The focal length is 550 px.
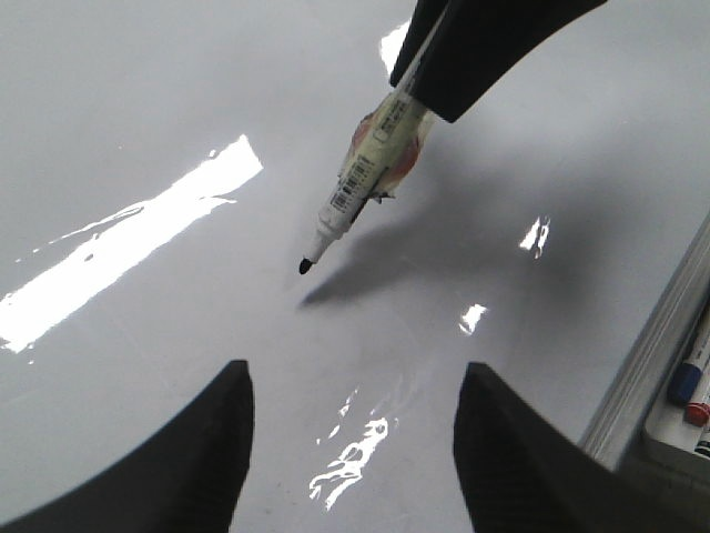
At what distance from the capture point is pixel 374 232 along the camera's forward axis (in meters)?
0.267

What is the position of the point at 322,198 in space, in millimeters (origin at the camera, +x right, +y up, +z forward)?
(-16, 23, 266)

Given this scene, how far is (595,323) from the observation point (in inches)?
10.99

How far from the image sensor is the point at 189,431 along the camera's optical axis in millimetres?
83

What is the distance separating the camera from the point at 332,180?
27.3 cm

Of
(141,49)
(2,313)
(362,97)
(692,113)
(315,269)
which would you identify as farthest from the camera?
(692,113)

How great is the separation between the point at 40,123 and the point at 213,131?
73 mm

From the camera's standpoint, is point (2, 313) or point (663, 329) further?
point (663, 329)

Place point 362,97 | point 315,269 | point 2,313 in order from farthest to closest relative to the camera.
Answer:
point 362,97 → point 315,269 → point 2,313

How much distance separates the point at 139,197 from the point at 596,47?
325 millimetres

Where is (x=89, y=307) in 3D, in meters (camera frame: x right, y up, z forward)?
(-0.104, -0.024, 0.216)

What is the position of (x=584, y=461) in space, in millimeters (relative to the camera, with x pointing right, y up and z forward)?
(33, -31, 80)

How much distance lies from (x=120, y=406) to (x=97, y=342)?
27 mm

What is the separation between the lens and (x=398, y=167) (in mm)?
220

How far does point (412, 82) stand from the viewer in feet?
0.668

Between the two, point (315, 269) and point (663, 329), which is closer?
point (315, 269)

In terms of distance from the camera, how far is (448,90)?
20.0cm

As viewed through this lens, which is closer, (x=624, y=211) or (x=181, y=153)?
(x=181, y=153)

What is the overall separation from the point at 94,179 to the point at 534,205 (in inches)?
8.71

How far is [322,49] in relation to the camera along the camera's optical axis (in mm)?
308

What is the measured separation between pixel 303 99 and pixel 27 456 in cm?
19.9

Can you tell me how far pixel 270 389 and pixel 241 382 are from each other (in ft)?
0.409

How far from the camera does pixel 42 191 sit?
231 millimetres
